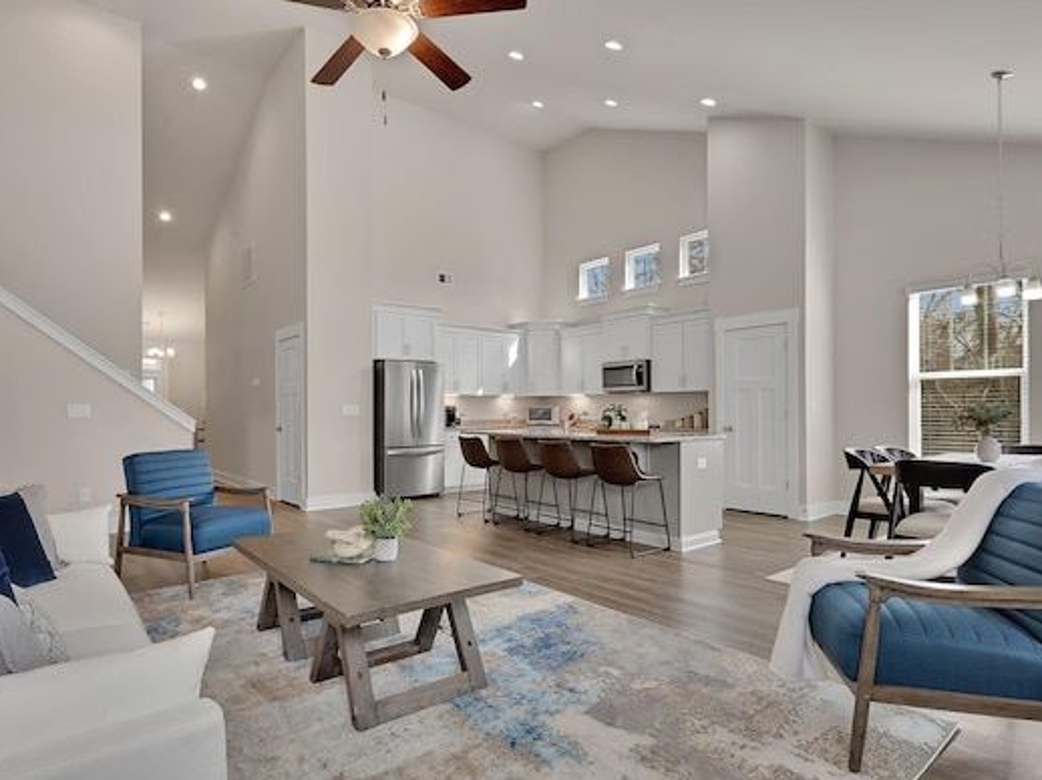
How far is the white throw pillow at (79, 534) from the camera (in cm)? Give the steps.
Edge pixels: (50, 530), (110, 530)
Real span ≈ 29.4 cm
Apparent span = 110 - 50 = 60 px
Focal length ≈ 620 px
Distance from the camera = focal length × real span / apparent span = 620 × 29.4 / 60 = 303.8 cm
